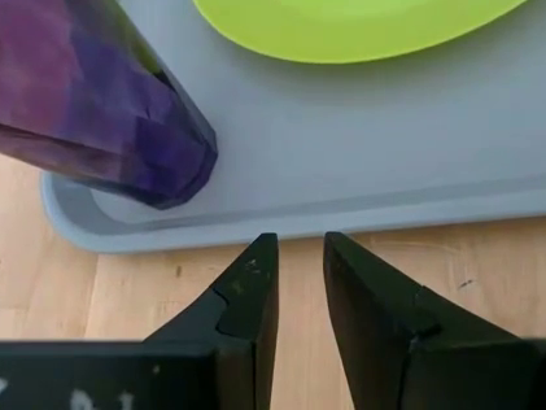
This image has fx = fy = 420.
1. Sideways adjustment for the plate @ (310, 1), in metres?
0.017 m to the right
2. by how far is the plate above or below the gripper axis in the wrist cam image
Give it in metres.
0.070 m up
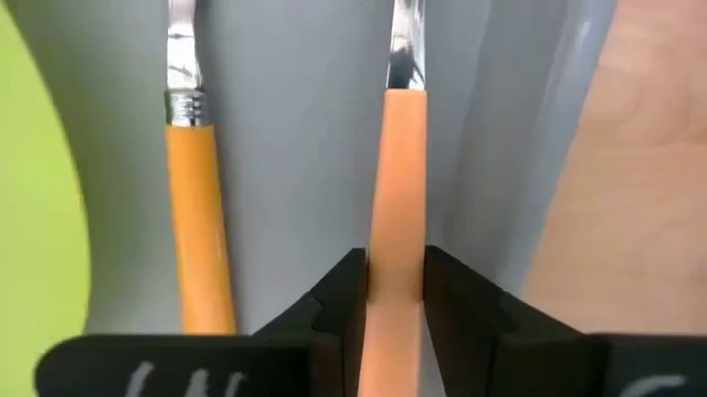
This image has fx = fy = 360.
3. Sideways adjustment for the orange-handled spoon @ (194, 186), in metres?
0.055 m to the left
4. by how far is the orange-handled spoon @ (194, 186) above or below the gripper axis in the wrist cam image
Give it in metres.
0.024 m up
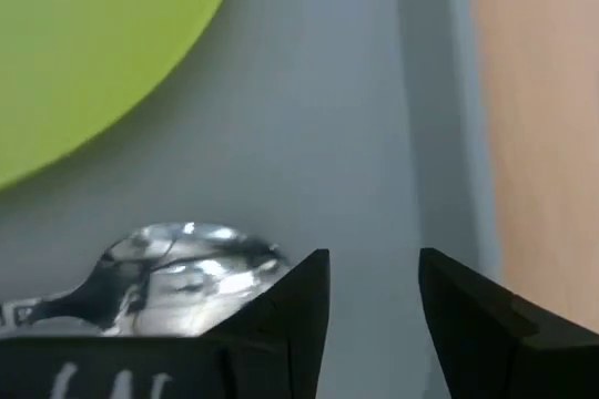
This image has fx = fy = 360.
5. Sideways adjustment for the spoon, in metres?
0.062 m to the left
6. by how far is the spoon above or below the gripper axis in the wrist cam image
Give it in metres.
0.007 m down
